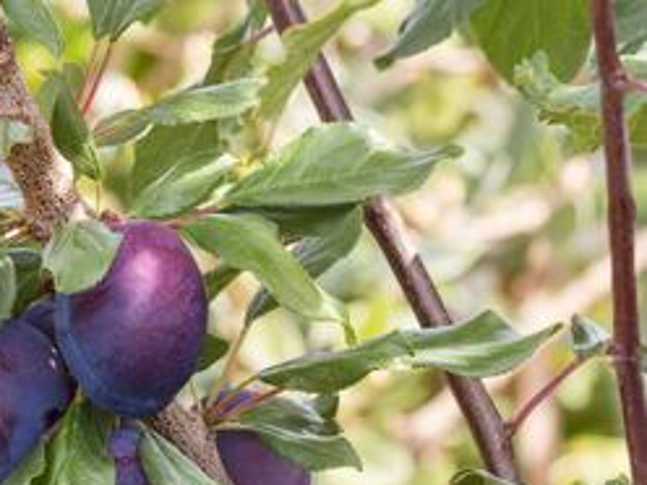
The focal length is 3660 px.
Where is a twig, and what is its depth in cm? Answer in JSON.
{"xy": [541, 395], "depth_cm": 94.0}
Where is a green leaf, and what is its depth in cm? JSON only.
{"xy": [413, 350], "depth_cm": 89.5}
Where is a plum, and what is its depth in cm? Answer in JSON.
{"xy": [136, 324], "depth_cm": 84.5}
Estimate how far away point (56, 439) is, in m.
0.86
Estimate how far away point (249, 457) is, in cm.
92.3
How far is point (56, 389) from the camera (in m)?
0.88
